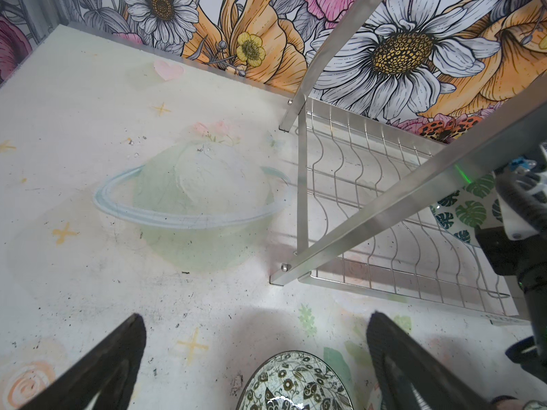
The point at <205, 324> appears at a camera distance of 25.9 cm.
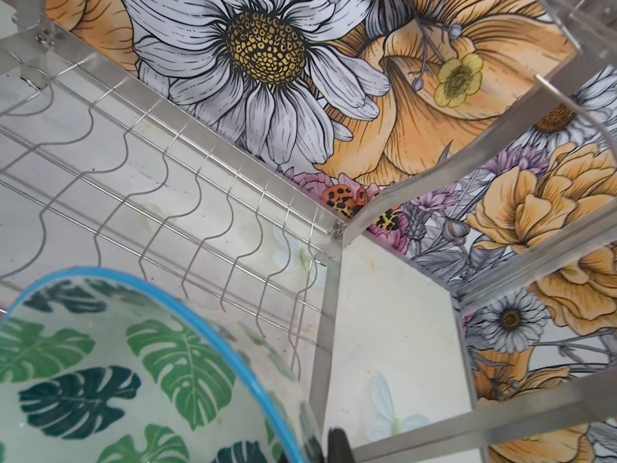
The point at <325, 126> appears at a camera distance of 50.6 cm.
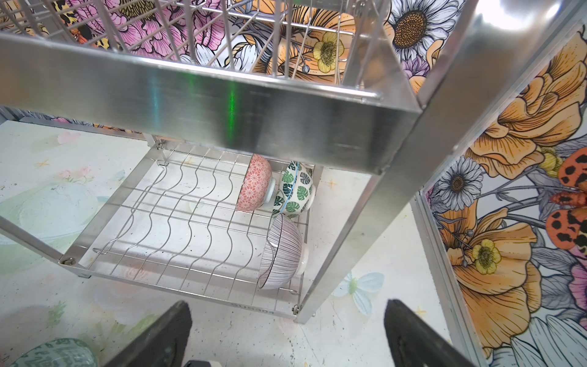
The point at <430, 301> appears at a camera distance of 38.7 cm.
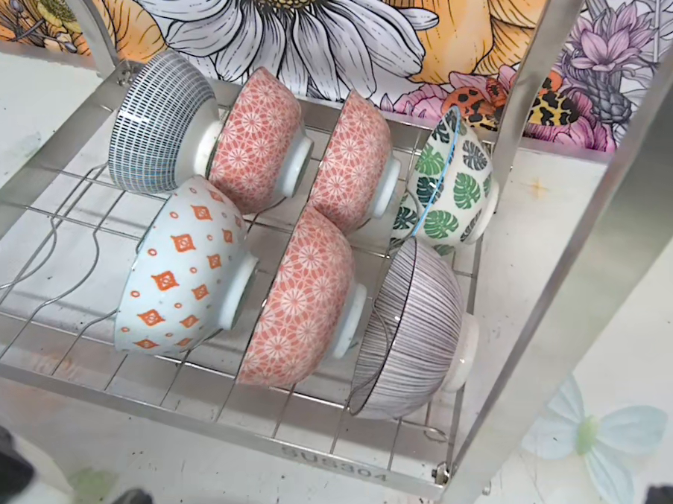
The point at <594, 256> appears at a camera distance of 13.3 cm.
